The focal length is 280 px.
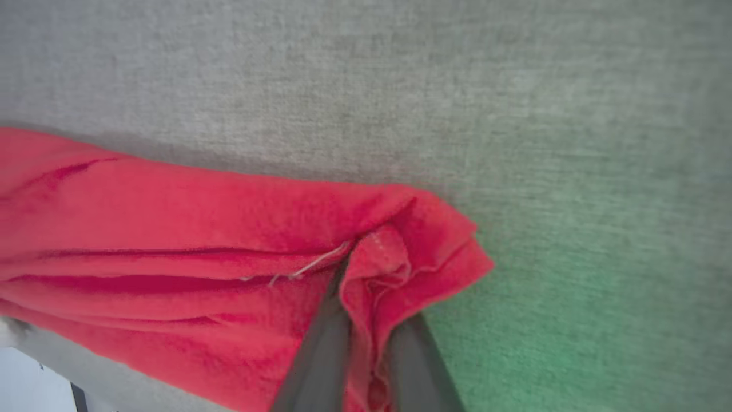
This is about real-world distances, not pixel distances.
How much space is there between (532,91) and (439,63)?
0.070 feet

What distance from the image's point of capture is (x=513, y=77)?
6.2 cm

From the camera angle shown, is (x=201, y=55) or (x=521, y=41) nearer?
(x=521, y=41)

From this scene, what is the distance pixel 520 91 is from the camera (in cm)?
6.2

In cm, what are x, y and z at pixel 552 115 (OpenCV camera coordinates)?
(4.1, -2.0, 6.1)

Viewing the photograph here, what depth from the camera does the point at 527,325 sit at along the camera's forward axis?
73 millimetres

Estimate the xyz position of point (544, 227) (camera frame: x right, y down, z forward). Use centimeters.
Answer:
(4.2, 0.5, 6.6)

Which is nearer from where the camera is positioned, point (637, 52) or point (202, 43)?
point (637, 52)

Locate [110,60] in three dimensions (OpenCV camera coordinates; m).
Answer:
(-0.092, -0.052, 0.098)

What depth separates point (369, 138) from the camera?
0.244 feet

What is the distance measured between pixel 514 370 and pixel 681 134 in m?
0.07

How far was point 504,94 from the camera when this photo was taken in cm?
6.3

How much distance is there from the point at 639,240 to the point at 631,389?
40 mm

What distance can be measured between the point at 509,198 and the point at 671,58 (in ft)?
0.14

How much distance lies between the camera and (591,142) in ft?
0.20

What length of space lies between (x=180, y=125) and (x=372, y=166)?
69mm

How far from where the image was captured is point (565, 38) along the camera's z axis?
0.190ft

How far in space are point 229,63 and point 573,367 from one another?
0.13m

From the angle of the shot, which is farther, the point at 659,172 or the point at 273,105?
the point at 273,105

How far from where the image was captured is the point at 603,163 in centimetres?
6.0

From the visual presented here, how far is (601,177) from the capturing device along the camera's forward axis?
61 mm
